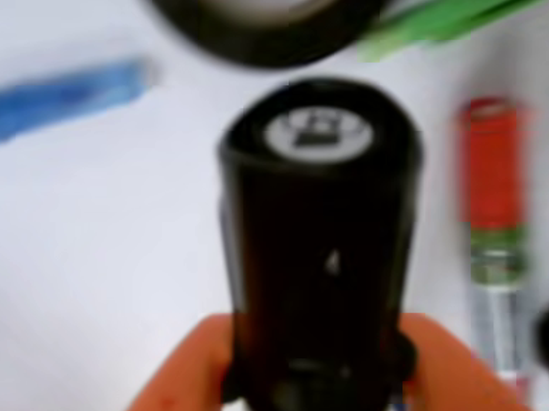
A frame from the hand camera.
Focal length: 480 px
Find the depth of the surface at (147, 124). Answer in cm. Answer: Estimated at 14.1 centimetres.
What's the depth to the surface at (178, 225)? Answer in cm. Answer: Around 15.7 centimetres.
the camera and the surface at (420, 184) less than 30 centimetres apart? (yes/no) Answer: Yes
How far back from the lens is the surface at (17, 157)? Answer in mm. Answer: Estimated at 139 millimetres.
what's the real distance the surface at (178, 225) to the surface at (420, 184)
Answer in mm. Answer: About 83 millimetres apart.
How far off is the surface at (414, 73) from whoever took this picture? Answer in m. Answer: Looks like 0.148 metres.
